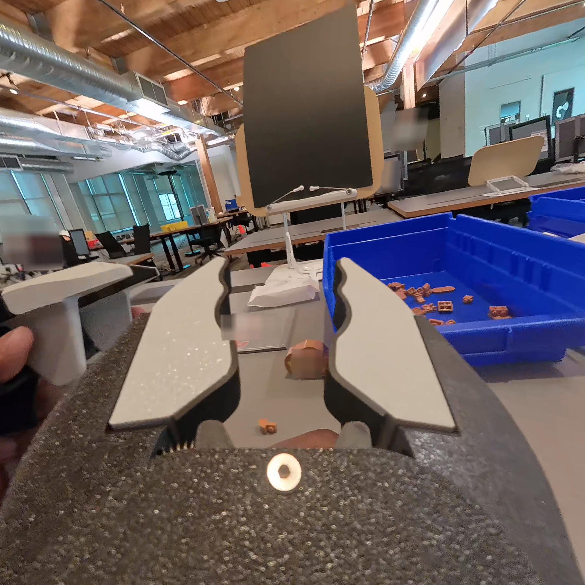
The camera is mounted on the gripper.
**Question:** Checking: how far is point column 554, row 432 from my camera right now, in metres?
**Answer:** 0.202 metres from the camera.

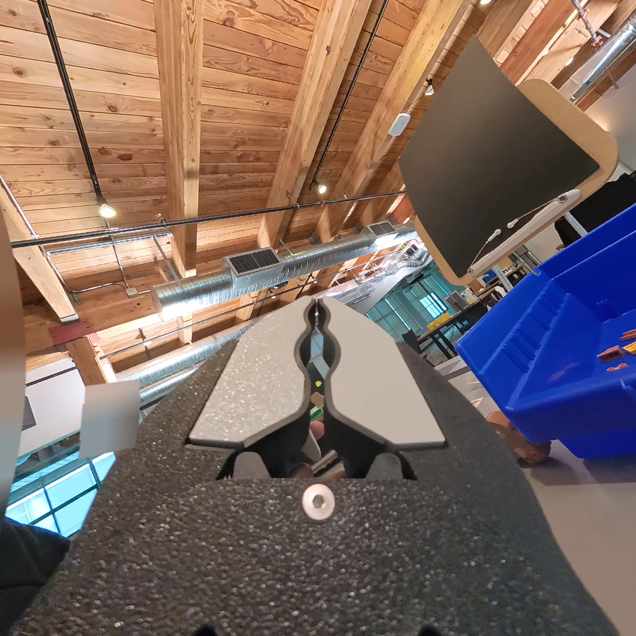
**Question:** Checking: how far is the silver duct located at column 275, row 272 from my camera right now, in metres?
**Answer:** 3.512 metres from the camera.

